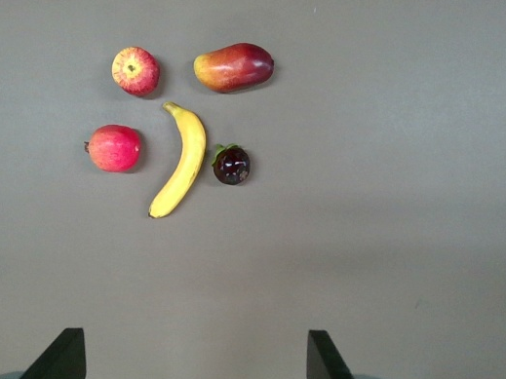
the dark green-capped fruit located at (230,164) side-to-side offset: right by 1.0 inches
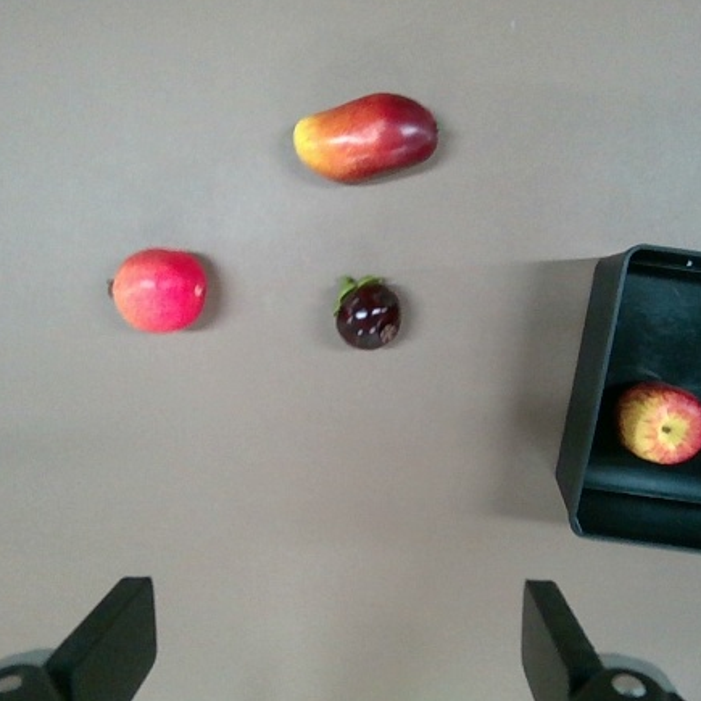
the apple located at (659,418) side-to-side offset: right by 9.8 inches
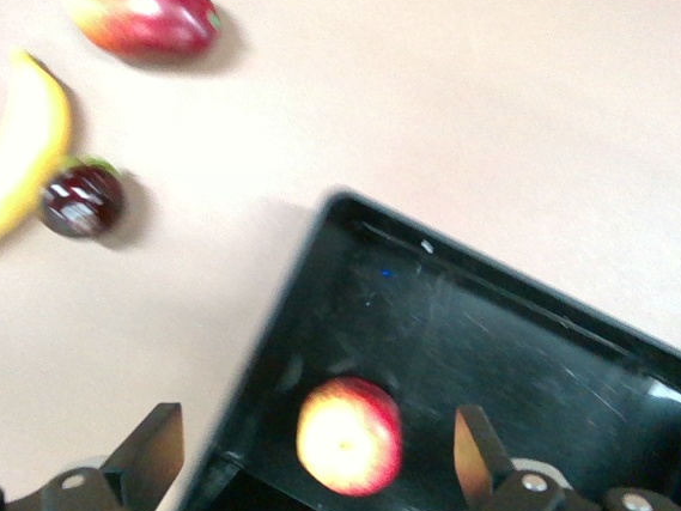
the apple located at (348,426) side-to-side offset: right by 0.4 inches
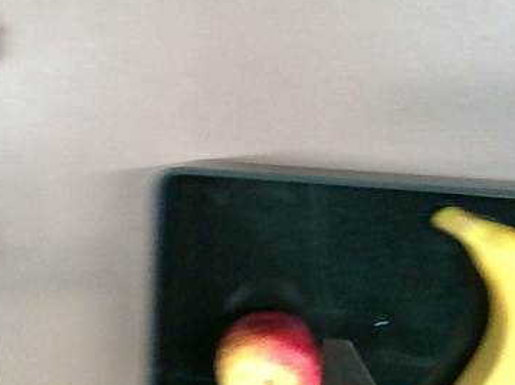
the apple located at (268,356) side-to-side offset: right by 2.4 inches
